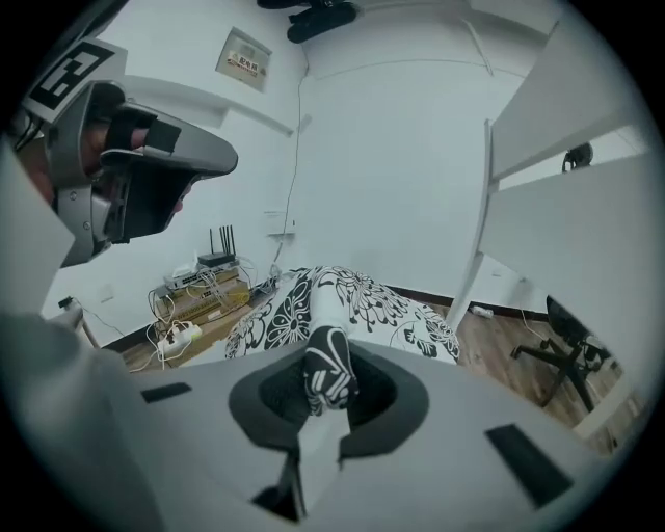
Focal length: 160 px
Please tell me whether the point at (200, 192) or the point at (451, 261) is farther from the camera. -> The point at (451, 261), it's more distant.
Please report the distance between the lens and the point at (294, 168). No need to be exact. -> It's about 128 cm away.
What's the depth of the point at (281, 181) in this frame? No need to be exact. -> It's about 120 cm away.
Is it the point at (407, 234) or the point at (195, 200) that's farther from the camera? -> The point at (407, 234) is further away.
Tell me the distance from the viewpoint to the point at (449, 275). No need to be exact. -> Estimated at 103 cm.
